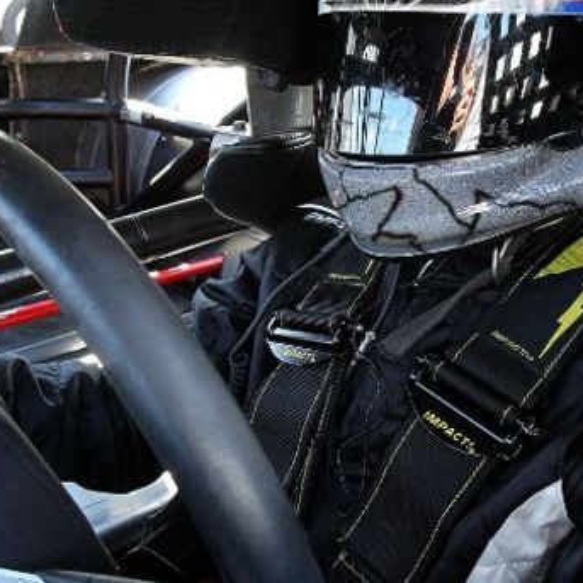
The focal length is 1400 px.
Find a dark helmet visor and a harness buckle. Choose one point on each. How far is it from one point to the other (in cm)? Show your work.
Dark helmet visor: pixel (471, 75), depth ≈ 90.6 cm
Harness buckle: pixel (468, 412), depth ≈ 84.6 cm
Difference in the image plane ≈ 20.9 cm
Depth difference = 90.6 - 84.6 = 6.0 cm
Straight-line distance = sqrt(difference in the image plane^2 + depth difference^2) = sqrt(20.9^2 + 6.0^2) = 21.7 cm
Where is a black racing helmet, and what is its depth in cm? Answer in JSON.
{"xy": [481, 46], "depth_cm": 90.4}
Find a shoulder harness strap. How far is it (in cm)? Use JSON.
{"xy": [310, 364], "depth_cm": 94.7}
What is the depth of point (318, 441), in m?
0.922
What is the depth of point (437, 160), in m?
0.921
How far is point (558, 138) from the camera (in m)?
0.907
